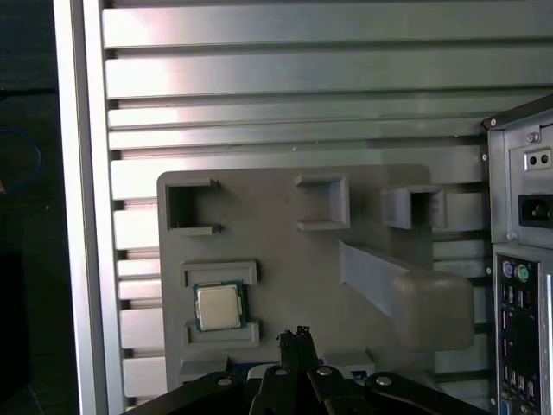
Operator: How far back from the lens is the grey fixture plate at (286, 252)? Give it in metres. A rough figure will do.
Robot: The camera is 0.27 metres from the grey fixture plate at (286, 252).
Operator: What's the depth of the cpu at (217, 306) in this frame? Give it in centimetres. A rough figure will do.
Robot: Roughly 25 centimetres from the viewpoint.
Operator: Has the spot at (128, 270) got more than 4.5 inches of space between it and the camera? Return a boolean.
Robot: True
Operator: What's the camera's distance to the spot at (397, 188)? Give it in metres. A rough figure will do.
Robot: It's about 0.25 metres away.
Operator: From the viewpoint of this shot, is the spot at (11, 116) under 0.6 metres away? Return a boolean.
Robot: False
